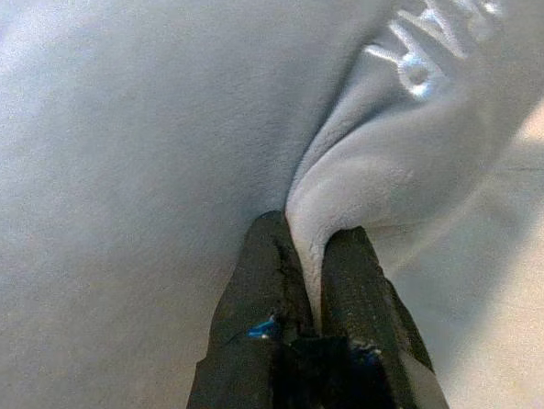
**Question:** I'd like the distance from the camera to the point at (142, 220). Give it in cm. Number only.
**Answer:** 9.3

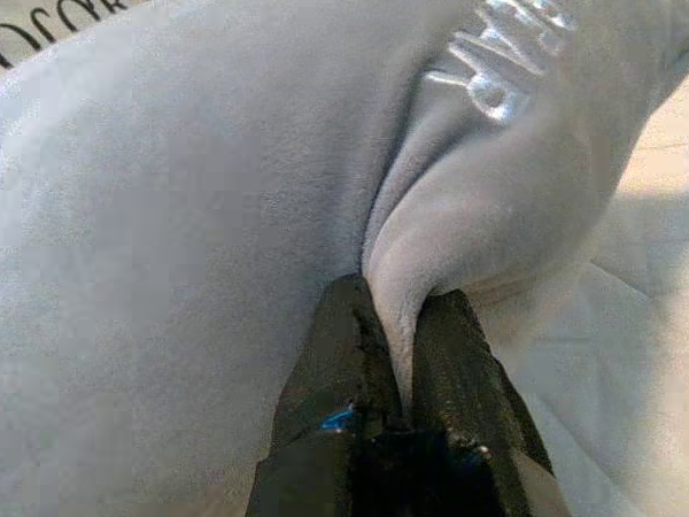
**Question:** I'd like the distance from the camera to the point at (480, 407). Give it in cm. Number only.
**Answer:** 6.1

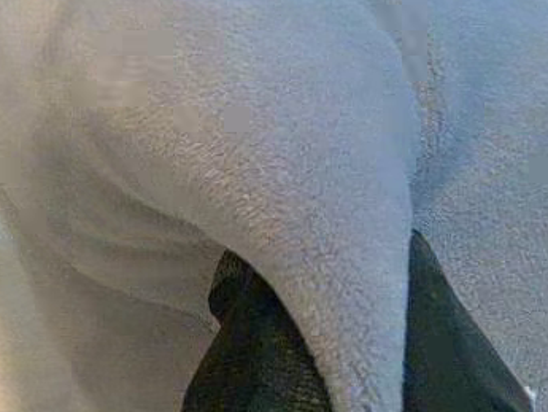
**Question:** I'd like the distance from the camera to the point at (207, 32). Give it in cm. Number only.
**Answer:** 8.2

